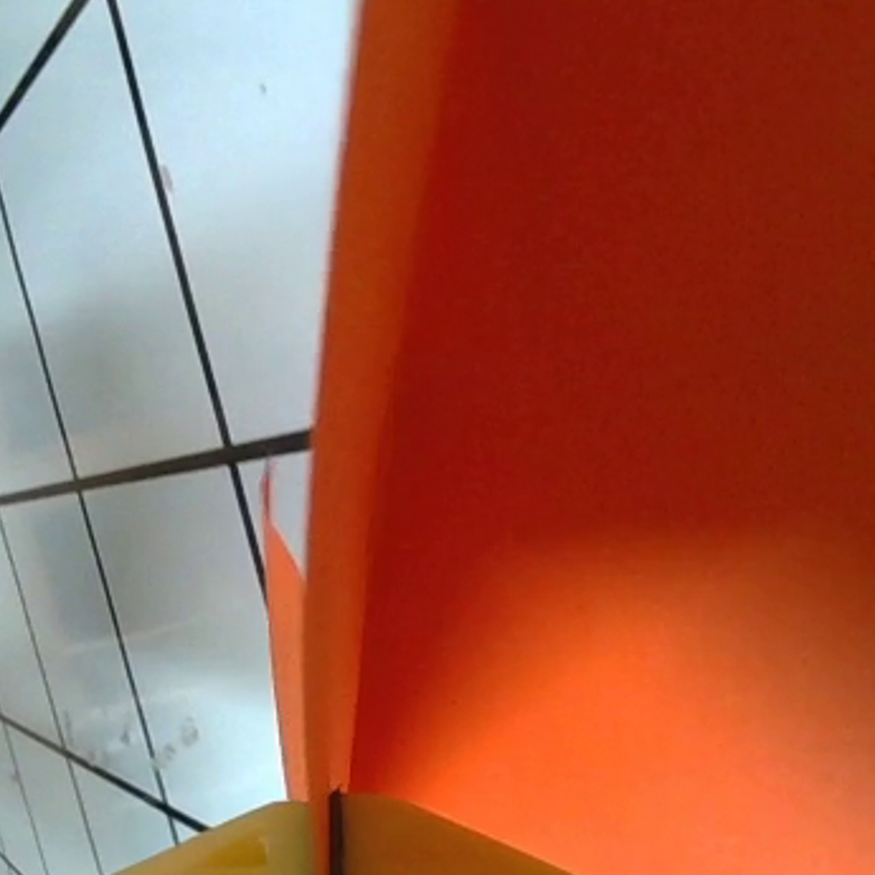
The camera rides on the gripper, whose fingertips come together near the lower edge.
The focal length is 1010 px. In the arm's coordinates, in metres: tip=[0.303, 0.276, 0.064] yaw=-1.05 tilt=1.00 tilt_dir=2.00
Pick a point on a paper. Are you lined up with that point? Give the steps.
Paper: at (716, 374)
Going straight down, the gripper lands at: (672, 688)
Offset right in the picture ~ -0.001 m
Offset up in the picture ~ 0.039 m
Picture right, in the arm's axes = (cos(yaw), sin(yaw)) = (cos(-1.05), sin(-1.05)) = (0.498, -0.867)
Picture up, in the arm's axes = (-sin(yaw), cos(yaw)) = (0.867, 0.498)
Move = offset right * picture right + offset up * picture up = -0.001 * (0.498, -0.867) + 0.039 * (0.867, 0.498) = (0.033, 0.020) m
Goal = tip + move = (0.303, 0.276) + (0.033, 0.020) = (0.336, 0.296) m
Length of the move = sqrt(0.033**2 + 0.020**2) = 0.039 m
Lined up (within 0.02 m)? 0.039 >= 0.02, so no
